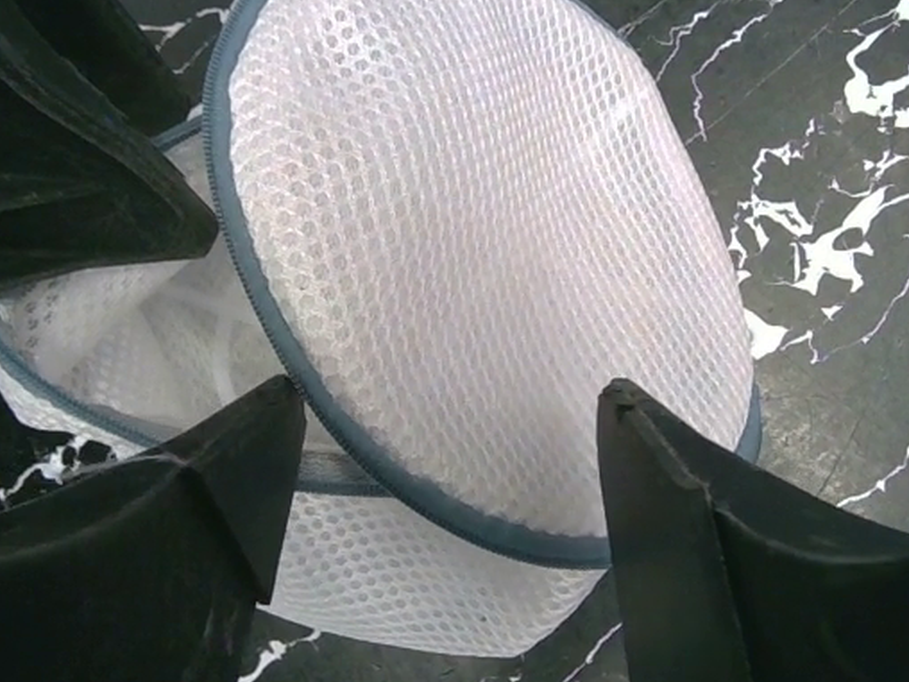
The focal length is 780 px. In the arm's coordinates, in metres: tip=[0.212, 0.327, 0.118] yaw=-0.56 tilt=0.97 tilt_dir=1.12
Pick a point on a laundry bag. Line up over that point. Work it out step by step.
Laundry bag: pixel (466, 265)
Spot straight below the gripper: (445, 393)
Error right in the picture ≈ 0.002 m
Error up in the picture ≈ 0.025 m
Picture right, in the arm's axes = (cos(yaw), sin(yaw)) = (cos(-0.56), sin(-0.56)) = (0.847, -0.531)
Picture up, in the arm's axes = (-sin(yaw), cos(yaw)) = (0.531, 0.847)
Move = error right × picture right + error up × picture up = 0.002 × (0.847, -0.531) + 0.025 × (0.531, 0.847) = (0.015, 0.020) m
Goal = tip + move = (0.212, 0.327) + (0.015, 0.020) = (0.227, 0.347) m
Length of the move = √(0.015² + 0.020²) = 0.025 m
Lined up before the move (within 0.02 m)? 0.025 ≥ 0.02, so no
